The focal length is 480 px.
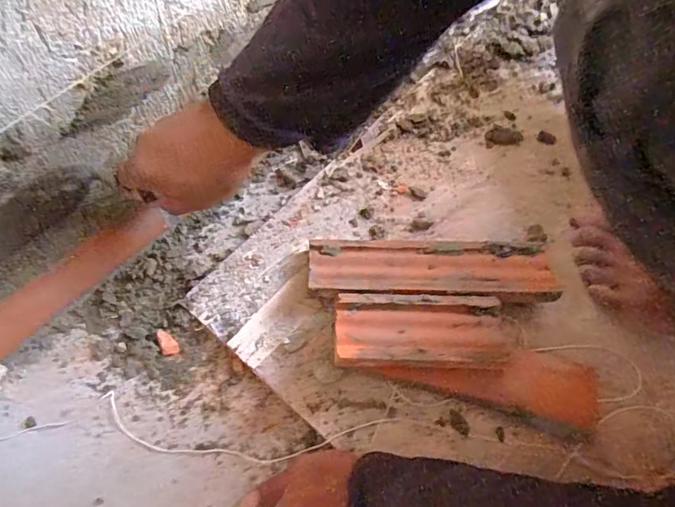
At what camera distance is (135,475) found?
0.403 m

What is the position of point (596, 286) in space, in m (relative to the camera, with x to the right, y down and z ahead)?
(0.251, 0.032, 0.468)

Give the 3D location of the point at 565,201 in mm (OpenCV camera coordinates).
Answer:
(246, -57, 521)

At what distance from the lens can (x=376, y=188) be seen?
0.525 m

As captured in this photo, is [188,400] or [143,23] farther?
[188,400]

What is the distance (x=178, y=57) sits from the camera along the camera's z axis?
417mm

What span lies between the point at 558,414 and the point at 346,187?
298mm

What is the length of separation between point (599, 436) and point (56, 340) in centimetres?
50.2

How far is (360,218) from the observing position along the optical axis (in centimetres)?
50.6

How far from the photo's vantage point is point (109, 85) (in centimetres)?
37.9

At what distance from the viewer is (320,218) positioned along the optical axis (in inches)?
19.89

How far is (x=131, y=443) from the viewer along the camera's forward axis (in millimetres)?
414

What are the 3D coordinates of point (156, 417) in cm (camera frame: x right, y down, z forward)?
(-16.2, 14.7, 42.4)

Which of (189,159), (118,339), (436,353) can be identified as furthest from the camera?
(118,339)

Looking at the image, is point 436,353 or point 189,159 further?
point 436,353

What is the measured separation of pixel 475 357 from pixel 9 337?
0.427m

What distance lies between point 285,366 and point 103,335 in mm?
182

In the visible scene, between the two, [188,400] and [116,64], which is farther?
[188,400]

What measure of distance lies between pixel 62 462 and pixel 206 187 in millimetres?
273

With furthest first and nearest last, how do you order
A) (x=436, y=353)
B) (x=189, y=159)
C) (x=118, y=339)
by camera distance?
(x=118, y=339) > (x=436, y=353) > (x=189, y=159)

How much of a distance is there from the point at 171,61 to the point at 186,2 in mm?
50

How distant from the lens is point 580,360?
44.4 cm

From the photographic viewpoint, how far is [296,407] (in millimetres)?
419
